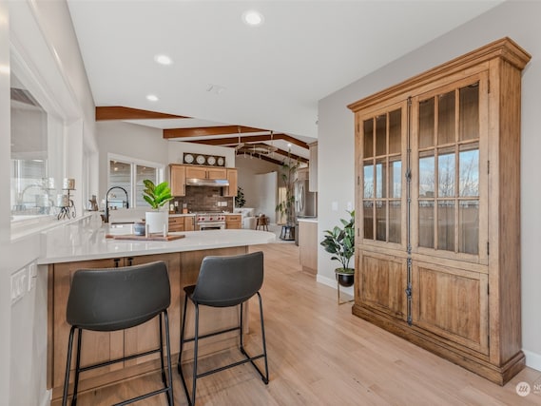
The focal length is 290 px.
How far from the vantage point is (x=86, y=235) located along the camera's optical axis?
7.22 ft

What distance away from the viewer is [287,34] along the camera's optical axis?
8.21 feet

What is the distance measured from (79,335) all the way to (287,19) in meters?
2.57

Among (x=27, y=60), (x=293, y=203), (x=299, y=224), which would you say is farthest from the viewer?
(x=293, y=203)

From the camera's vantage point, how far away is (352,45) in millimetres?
2654

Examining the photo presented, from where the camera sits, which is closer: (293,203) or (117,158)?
(117,158)

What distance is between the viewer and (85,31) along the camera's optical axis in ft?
8.40

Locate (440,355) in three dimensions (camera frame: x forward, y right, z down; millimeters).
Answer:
(2105, 1280, 1143)

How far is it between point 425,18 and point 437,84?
582 mm

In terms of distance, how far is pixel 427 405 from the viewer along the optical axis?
1.64 meters

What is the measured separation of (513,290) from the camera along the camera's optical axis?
1920 millimetres

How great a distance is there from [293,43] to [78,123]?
228 cm

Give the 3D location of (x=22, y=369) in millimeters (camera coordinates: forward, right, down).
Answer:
(1290, -1071, 720)

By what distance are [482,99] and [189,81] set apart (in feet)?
9.89

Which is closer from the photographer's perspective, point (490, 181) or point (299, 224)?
point (490, 181)

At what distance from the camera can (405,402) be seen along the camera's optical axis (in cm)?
167

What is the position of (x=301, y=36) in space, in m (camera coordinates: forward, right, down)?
(2.52, 0.28, -1.47)

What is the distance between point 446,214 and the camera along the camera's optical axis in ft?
7.01

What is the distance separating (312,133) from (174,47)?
3.71 metres

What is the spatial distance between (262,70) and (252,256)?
7.46 ft

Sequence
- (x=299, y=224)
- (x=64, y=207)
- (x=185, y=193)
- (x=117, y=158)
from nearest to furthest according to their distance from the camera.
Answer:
(x=64, y=207)
(x=299, y=224)
(x=117, y=158)
(x=185, y=193)

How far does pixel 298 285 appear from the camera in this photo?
157 inches
